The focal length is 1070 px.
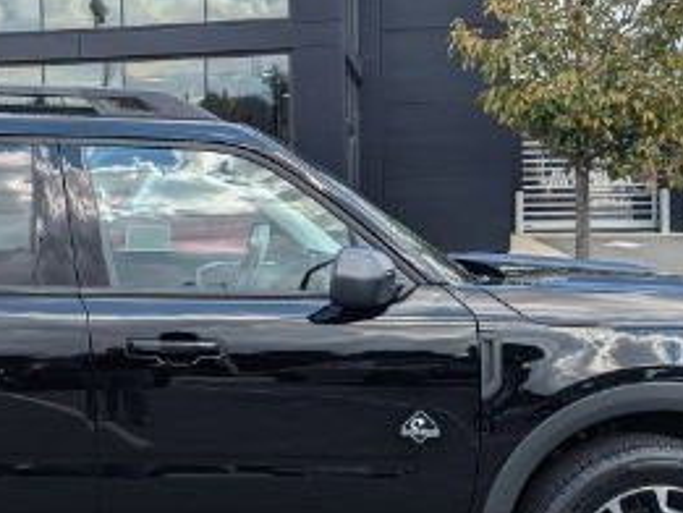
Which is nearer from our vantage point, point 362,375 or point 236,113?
point 362,375

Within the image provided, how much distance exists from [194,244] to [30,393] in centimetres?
70

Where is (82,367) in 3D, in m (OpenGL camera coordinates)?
(-0.76, -0.33, -3.10)

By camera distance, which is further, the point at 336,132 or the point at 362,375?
the point at 336,132

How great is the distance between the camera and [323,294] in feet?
10.9

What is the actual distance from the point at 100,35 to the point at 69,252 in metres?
12.5

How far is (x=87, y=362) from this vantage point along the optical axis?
310 centimetres

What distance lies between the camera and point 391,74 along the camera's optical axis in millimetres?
18906

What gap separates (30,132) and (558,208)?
75.9ft

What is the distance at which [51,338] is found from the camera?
309cm

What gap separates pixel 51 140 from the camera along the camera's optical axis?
332cm

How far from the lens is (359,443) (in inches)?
129

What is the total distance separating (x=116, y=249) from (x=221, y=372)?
0.51m

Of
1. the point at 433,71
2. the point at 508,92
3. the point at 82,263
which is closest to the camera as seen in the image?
the point at 82,263

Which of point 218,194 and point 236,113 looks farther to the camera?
point 236,113

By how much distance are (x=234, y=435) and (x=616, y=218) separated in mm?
24225

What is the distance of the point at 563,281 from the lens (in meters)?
3.76

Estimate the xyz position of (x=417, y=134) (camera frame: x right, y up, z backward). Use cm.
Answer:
(127, 210, -1903)

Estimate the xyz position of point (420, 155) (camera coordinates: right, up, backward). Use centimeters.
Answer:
(131, 174, -1904)

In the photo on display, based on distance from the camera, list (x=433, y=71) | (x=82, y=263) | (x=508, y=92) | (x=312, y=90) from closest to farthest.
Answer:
(x=82, y=263) → (x=508, y=92) → (x=312, y=90) → (x=433, y=71)

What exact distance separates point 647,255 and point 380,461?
17435mm

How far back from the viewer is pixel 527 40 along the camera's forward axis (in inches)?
352

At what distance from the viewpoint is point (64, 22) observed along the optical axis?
15.2 m
